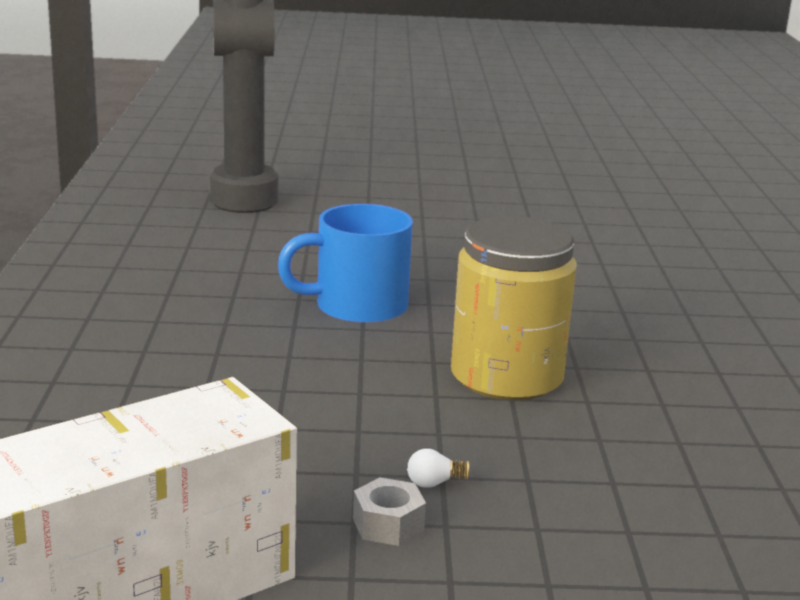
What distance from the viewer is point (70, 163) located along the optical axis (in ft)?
10.118

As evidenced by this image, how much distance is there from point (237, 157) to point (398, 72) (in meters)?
0.672

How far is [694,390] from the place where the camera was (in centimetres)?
92.6

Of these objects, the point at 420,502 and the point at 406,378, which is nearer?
the point at 420,502

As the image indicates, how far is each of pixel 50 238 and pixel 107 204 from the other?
0.107 m

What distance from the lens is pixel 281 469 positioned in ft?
2.146

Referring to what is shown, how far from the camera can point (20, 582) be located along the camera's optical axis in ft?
1.903

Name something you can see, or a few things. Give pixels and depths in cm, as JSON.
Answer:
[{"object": "bulb", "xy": [434, 468], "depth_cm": 77.0}, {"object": "nut", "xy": [389, 511], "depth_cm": 71.9}]

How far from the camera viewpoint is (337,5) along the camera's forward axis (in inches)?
89.55

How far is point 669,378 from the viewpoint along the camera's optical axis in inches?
37.10

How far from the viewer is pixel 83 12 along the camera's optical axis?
115.79 inches

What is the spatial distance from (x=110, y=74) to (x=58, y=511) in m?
4.601

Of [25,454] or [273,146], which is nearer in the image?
[25,454]

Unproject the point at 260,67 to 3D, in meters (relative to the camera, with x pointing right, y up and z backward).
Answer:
(-0.138, 0.229, -1.204)

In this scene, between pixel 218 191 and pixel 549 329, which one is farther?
pixel 218 191

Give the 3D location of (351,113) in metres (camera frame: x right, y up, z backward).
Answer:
(-0.064, 0.247, -1.620)

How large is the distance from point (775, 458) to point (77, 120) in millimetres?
2507

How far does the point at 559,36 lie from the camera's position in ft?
7.106
